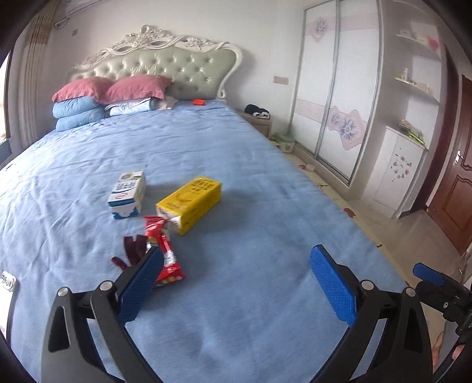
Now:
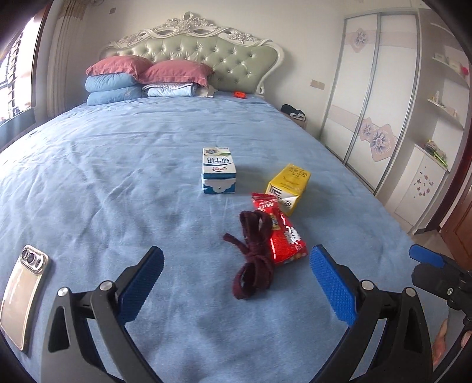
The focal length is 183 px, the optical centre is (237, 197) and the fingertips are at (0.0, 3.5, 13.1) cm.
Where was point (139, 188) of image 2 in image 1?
[72, 219]
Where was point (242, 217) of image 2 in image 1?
[124, 242]
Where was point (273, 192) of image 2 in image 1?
[163, 213]
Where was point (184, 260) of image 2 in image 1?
[87, 279]
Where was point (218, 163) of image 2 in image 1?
[124, 189]
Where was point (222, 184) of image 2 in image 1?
[126, 209]
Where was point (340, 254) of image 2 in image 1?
[236, 276]
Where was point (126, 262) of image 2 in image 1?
[55, 281]
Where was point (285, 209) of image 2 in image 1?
[176, 229]
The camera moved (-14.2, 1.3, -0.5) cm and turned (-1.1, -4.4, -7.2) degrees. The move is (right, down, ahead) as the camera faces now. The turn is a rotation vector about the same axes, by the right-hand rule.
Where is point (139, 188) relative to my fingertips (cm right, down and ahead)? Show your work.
In image 1: (72, 219)
Lens distortion: too large to triangulate
Depth ≈ 27.5 cm
Right of the camera ≈ -16.5 cm
Down from the camera ≈ -1.4 cm
Offset = (right, down, depth) - fingertips = (-16.5, -1.4, 27.5) - (0.0, 3.5, 13.1) = (-16.5, -4.9, 14.4) cm
If I closed now, would that point be between the fingertips? no
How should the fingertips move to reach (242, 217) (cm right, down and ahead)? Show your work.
In image 1: (124, 242)
Lens distortion: too large to triangulate
Depth ≈ 21.5 cm
Right of the camera = (x - centre x) · depth / focal length = (242 - 237) · 21.5 / 183 = 0.6 cm
Down from the camera = (y - centre y) · depth / focal length = (217 - 197) · 21.5 / 183 = 2.3 cm
Offset = (right, down, depth) - fingertips = (0.6, 2.3, 21.5) - (0.0, 3.5, 13.1) = (0.6, -1.2, 8.4) cm
If I closed now, would that point be between the fingertips? no
